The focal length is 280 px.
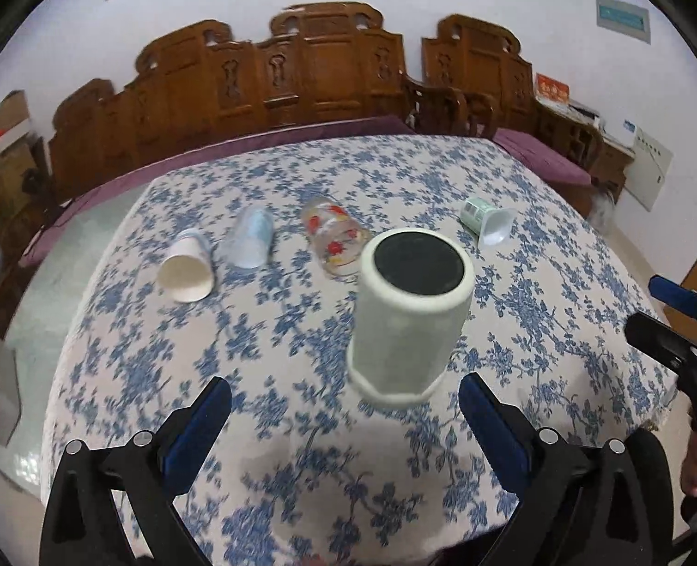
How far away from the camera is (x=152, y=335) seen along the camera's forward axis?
28.2 cm

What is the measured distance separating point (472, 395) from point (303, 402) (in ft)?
0.57

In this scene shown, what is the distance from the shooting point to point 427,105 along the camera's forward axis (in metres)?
0.92

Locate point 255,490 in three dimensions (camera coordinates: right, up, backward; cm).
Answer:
(-7.6, -16.9, -17.7)

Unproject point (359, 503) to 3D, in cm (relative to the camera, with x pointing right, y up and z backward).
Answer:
(0.9, -17.1, -17.2)

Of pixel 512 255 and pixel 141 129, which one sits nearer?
pixel 512 255

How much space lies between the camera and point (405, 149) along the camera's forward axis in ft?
2.04

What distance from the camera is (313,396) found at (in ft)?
0.78

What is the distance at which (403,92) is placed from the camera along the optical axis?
113.3 cm

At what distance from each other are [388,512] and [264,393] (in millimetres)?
152

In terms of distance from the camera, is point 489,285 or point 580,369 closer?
point 580,369

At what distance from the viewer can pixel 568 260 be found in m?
0.35

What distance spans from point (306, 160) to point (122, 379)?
1.764ft

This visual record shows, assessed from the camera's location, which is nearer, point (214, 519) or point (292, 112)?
point (214, 519)

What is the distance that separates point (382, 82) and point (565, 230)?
1125mm

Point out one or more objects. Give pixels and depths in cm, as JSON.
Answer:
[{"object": "paper cup", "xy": [187, 270], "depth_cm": 29.4}, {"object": "blue-flowered cloth", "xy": [263, 362], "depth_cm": 26.2}]

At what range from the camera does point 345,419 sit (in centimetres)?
22.3

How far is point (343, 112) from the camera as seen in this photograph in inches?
45.99
